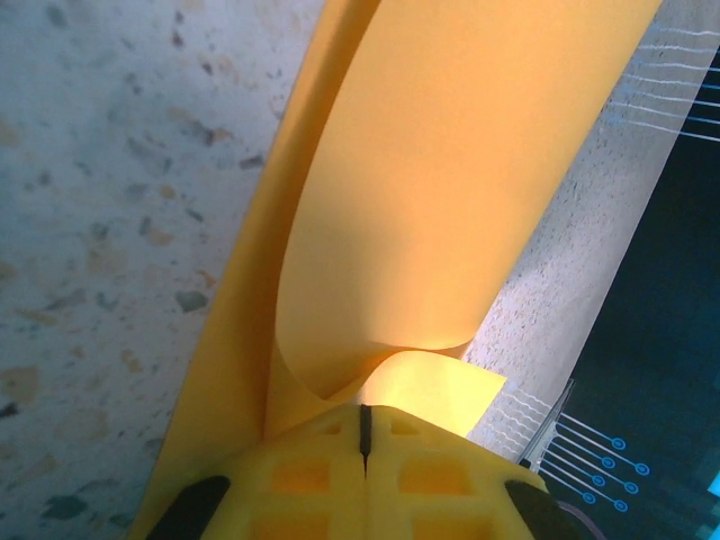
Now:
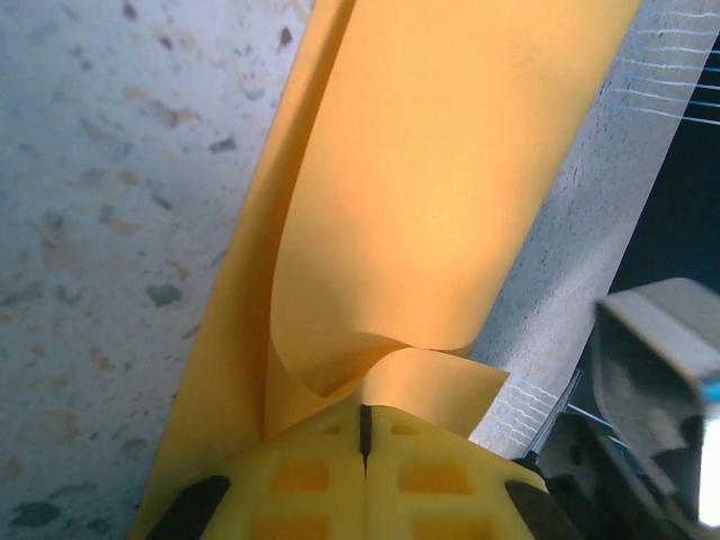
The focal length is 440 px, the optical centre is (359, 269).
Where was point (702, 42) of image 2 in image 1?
[701, 59]
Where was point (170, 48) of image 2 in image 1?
[210, 73]
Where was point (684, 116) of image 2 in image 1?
[682, 131]
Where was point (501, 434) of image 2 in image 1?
[495, 442]
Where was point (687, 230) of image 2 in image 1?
[683, 243]
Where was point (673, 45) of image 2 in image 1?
[672, 63]
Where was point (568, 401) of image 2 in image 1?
[561, 410]
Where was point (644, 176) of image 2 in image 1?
[641, 189]
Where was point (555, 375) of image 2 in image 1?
[549, 383]
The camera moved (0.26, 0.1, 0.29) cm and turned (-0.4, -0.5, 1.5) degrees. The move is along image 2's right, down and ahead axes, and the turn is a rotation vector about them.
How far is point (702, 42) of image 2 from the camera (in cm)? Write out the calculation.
Match in image 1: (701, 59)
Lens distortion: small
Without the rotation = (701, 59) rotated by (0.4, 0.5, -1.5) degrees = (703, 45)
Disparity in y = 45 − 42 = 3 px, too small to triangulate
Depth by eye ≈ 34.5 cm
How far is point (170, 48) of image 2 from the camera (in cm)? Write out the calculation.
Match in image 1: (210, 73)
Lens distortion: small
Without the rotation = (210, 73) rotated by (0.4, 0.5, -1.5) degrees = (209, 74)
Disparity in x = 209 − 170 = 39 px
Pixels from centre = 209 − 359 = -150 px
Depth = (focal length × move right − pixels from centre × move ahead) ÷ disparity = (440 × 0.26 − (-150) × 0.29) ÷ 39 = (114.4 − (-43.5)) ÷ 39 = 157.9 ÷ 39 = 4.0 cm
